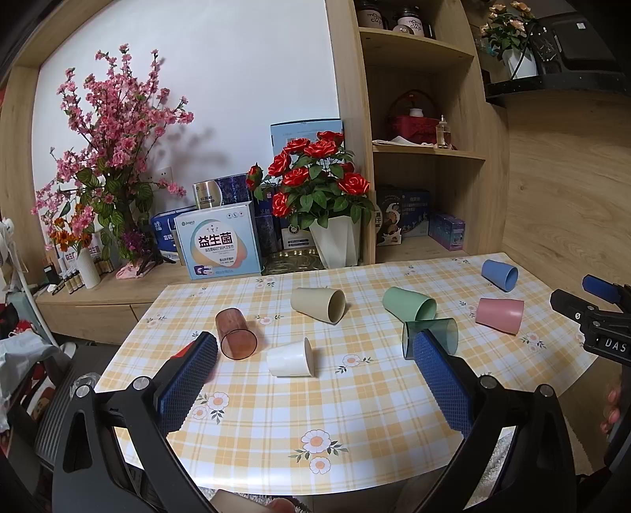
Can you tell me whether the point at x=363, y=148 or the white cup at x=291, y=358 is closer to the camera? The white cup at x=291, y=358.
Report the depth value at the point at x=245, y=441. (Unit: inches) 10.4 inches.
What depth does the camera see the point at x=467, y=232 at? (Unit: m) 0.786 metres.
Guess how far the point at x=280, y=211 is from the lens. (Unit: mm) 642 millimetres.
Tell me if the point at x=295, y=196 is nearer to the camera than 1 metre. Yes.
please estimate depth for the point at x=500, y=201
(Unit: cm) 65.7 centimetres.
